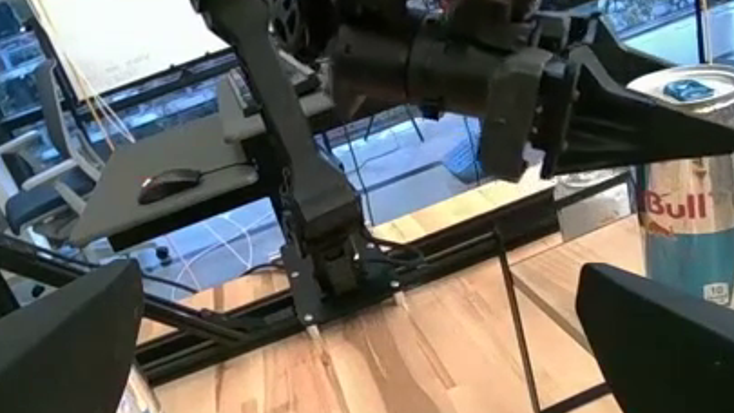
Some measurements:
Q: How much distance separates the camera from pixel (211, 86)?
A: 317.4 centimeters
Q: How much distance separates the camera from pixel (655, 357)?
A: 9.1 centimeters
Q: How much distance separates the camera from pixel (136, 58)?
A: 305.5 centimeters
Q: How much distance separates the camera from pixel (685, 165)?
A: 27.0 centimeters
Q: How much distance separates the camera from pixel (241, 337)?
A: 68.0 centimeters
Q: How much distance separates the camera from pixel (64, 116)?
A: 281.3 centimeters
